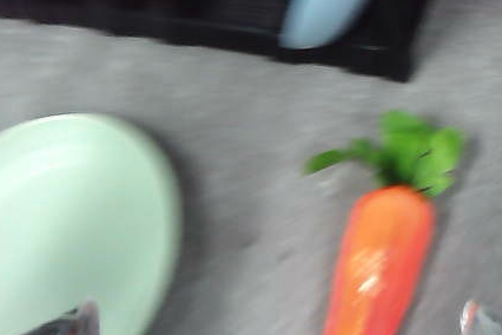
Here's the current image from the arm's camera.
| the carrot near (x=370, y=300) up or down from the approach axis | down |
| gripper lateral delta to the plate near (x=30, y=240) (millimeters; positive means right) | -168 |
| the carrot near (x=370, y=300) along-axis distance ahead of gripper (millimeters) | 103 |
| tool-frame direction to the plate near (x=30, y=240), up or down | down |
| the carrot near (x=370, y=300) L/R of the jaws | right |
